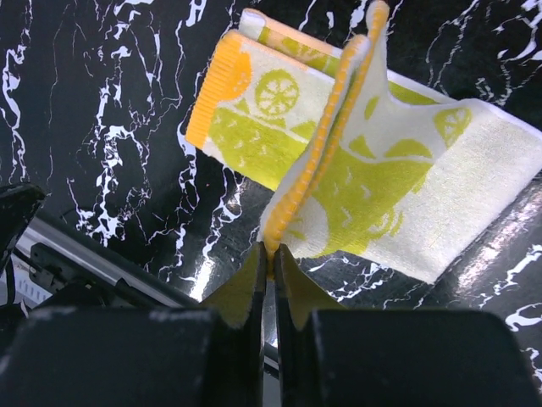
Is it the spot at pixel (506, 34) or the spot at pixel (43, 287) that's closer to the camera?
The closer one is the spot at pixel (506, 34).
What's the 3D distance the spot at pixel (43, 287) to the spot at pixel (313, 122)? (in millimetres)
Close to 440 millimetres.
Check which of the spot at pixel (313, 122) and the spot at pixel (111, 163) is farther from the camera.
the spot at pixel (111, 163)
